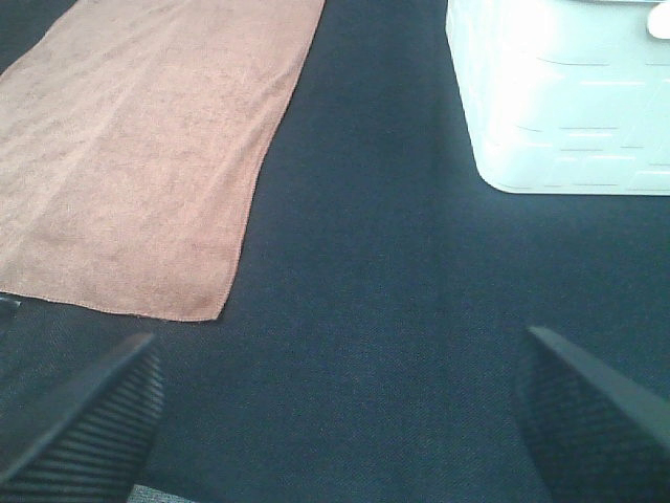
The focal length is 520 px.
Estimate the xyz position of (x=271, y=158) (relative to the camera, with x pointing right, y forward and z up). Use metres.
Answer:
(-0.061, 0.501, 0.072)

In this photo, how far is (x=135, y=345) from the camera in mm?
109

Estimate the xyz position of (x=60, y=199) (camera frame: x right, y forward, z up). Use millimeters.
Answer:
(-244, 469, 30)

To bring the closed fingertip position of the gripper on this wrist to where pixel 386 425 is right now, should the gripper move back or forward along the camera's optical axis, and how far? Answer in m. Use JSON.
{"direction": "forward", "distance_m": 0.223}

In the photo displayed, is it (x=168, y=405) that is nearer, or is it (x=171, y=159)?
(x=168, y=405)

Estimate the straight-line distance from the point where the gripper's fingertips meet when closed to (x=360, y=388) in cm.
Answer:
25.1

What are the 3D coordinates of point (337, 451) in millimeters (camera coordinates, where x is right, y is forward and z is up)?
(2, 334, -138)

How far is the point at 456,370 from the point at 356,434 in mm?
83

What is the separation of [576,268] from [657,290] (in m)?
0.06

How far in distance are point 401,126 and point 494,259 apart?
178mm

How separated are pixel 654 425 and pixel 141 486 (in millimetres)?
323

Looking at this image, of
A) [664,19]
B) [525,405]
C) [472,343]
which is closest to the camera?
[525,405]

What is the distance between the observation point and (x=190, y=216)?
457mm

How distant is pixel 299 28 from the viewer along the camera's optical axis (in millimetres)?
650

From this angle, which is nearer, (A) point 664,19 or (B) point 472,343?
(A) point 664,19

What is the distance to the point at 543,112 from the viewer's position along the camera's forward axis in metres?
0.36

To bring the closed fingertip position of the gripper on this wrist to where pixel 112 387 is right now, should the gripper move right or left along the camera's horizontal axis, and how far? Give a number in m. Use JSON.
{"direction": "left", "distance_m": 0.040}

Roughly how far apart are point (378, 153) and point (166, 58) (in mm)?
286

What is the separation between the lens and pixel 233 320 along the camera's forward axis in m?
0.39

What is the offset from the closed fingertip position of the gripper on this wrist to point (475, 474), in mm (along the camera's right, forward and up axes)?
(86, 205, -117)

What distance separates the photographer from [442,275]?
41.4 centimetres

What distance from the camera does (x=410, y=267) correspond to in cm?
42.0

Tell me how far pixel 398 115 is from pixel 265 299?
0.815ft

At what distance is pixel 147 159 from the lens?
50.2 cm

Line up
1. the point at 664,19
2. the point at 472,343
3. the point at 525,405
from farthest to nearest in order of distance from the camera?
the point at 472,343 > the point at 664,19 > the point at 525,405

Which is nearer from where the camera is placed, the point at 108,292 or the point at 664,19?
the point at 664,19

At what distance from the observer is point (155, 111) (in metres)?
0.55
